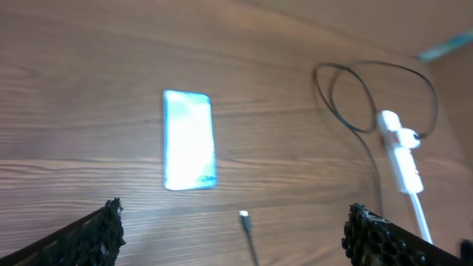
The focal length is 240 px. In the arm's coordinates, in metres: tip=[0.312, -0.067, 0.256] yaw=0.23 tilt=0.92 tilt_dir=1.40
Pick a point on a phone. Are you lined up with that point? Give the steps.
Phone: pixel (189, 146)
Spot straight below the gripper: (142, 221)
Offset right in the picture ~ 0.053 m
Offset up in the picture ~ 0.111 m
Picture right, in the arm's axes = (cos(yaw), sin(yaw)) = (cos(0.23), sin(0.23)) = (0.974, 0.228)
Picture up, in the arm's axes = (-sin(yaw), cos(yaw)) = (-0.228, 0.974)
Move = offset right * picture right + offset up * picture up = 0.053 * (0.974, 0.228) + 0.111 * (-0.228, 0.974) = (0.026, 0.120) m
New position = tip + move = (0.312, -0.067) + (0.026, 0.120) = (0.338, 0.053) m
Length of the move = sqrt(0.026**2 + 0.120**2) = 0.123 m
Lined up (within 0.02 m)? 0.123 >= 0.02, so no
